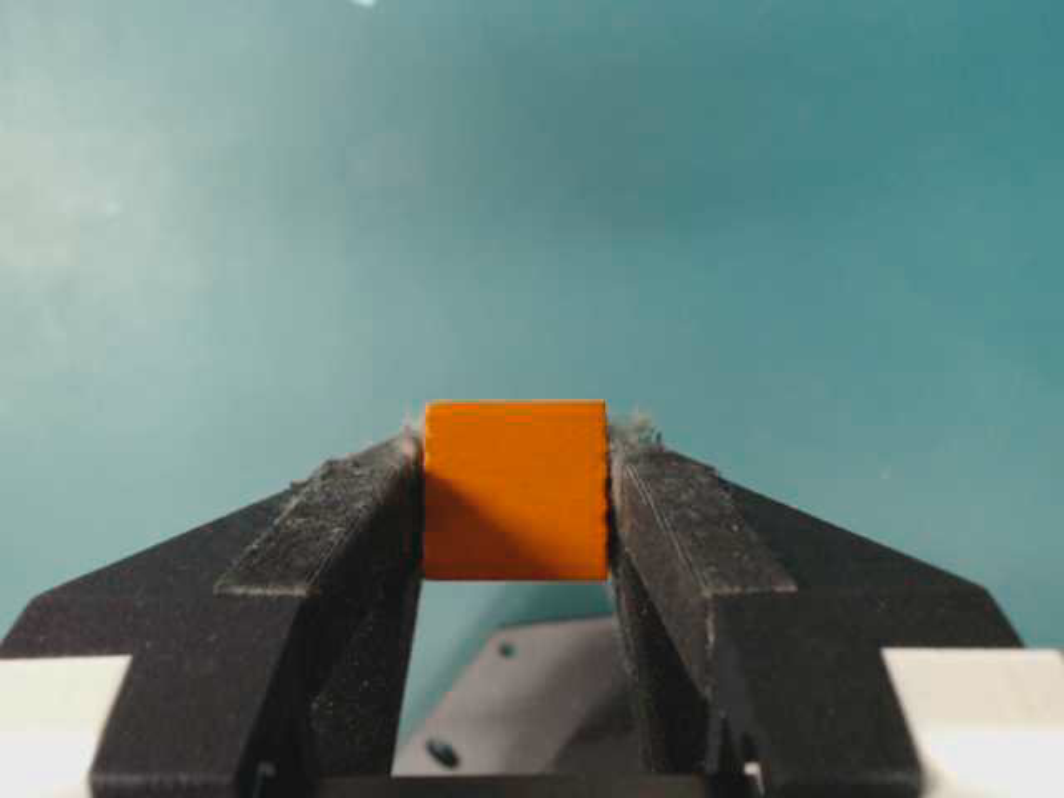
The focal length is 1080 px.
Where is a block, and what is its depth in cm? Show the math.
Position in the image: (512, 486)
Edges: (424, 490), (607, 490)
Apparent size = 607 - 424 = 183 px
Physical size ~ 2.4 cm
Distance from the camera = focal length * physical size / apparent size = 1080 * 2.4 / 183 = 14.2 cm
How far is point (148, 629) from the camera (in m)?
0.08
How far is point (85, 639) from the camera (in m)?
0.08
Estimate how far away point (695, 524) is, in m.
0.11
